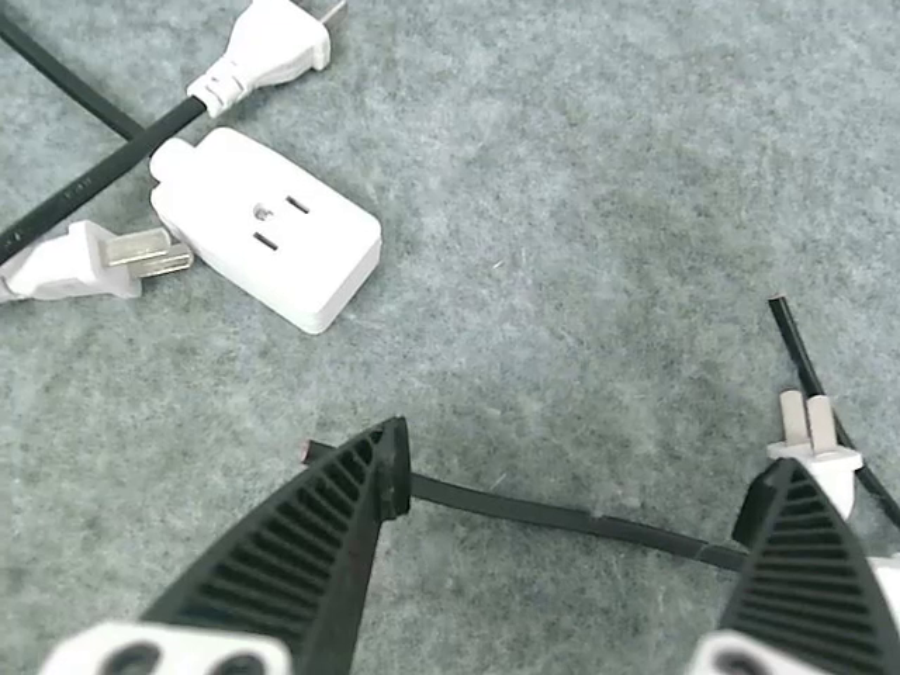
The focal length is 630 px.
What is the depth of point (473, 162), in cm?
18.9
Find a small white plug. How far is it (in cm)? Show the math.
Pixel: (89, 260)
Endpoints: (94, 223), (96, 294)
Apparent span = sqrt((96 - 94)^2 + (294 - 223)^2) = 71 px
Actual span ≈ 1.6 cm
Distance from the camera = focal length * actual span / apparent span = 630 * 1.6 / 71 = 14.2 cm
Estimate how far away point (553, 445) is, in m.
0.17
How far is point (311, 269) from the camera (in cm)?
15.2
